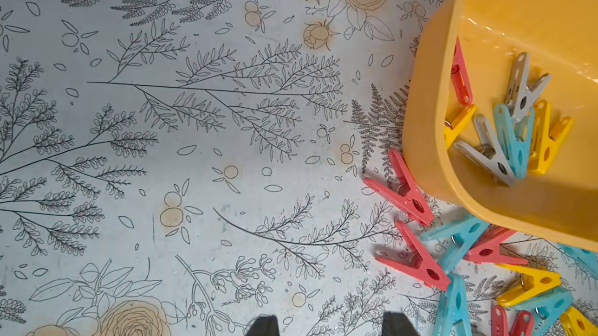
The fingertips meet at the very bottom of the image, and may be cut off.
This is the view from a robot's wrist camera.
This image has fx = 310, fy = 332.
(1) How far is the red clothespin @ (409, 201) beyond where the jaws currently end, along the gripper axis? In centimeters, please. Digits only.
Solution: 11.4
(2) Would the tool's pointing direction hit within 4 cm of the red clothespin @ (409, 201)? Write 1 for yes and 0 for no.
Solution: 0
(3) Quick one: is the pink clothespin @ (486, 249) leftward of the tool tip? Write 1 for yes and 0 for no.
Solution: 0
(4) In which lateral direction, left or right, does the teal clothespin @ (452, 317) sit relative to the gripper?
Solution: right
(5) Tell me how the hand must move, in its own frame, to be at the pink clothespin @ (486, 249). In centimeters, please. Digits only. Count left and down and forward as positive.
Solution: (-12.2, 8.1, 11.5)
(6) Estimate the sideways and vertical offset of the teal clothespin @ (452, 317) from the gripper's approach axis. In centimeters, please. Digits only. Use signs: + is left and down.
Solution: (-9.0, 10.9)
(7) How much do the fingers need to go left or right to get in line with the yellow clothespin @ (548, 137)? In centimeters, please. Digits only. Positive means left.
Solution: -17.9
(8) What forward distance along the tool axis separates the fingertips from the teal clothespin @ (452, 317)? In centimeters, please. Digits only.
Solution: 8.3
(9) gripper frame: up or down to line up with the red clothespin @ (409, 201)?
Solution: down
